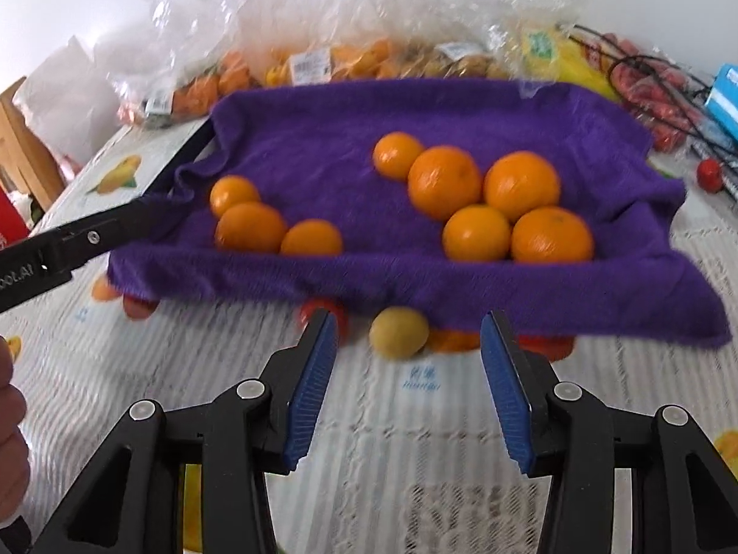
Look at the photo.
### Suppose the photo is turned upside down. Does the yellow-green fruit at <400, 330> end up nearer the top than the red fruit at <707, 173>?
yes

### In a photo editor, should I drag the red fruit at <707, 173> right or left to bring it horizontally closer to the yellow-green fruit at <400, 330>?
left

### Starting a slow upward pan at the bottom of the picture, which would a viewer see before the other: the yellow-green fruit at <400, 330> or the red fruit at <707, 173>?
the yellow-green fruit

